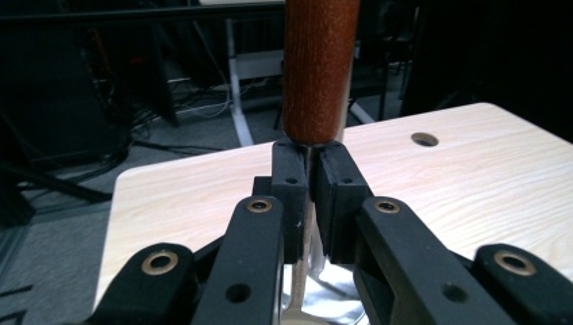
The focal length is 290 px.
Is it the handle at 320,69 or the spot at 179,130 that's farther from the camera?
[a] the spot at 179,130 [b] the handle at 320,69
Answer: [a] the spot at 179,130
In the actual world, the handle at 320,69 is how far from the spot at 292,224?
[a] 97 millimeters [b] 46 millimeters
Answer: [b] 46 millimeters
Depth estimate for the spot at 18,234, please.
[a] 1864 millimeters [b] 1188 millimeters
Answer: [b] 1188 millimeters
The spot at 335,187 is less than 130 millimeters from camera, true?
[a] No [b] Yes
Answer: [b] Yes
